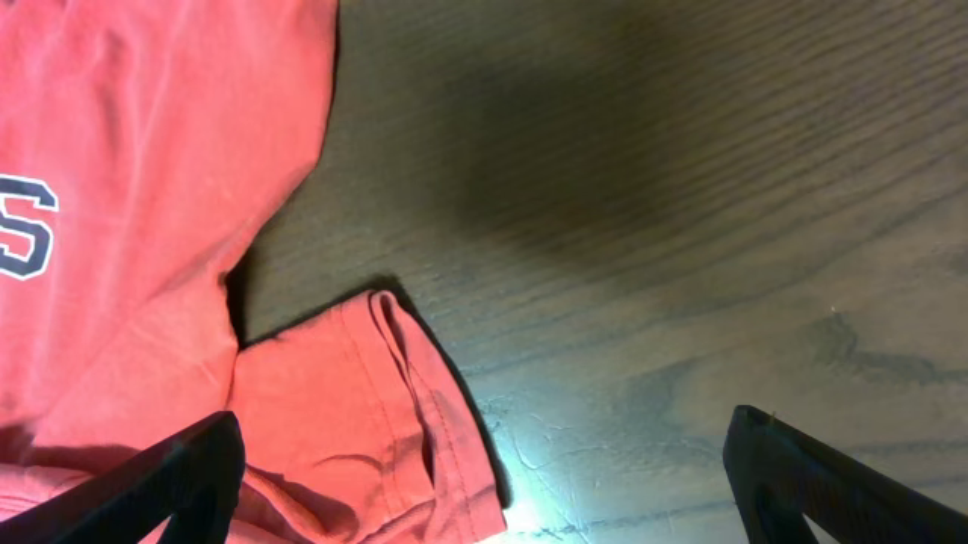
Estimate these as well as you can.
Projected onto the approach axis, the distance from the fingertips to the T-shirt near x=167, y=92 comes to 6.1 inches.
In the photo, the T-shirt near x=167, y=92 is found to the left of the gripper.
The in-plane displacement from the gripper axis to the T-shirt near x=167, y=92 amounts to 5.5 inches to the left and 2.1 inches up.
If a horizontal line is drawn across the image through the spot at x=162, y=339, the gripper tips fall below it.
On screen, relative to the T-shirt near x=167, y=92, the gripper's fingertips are lower.
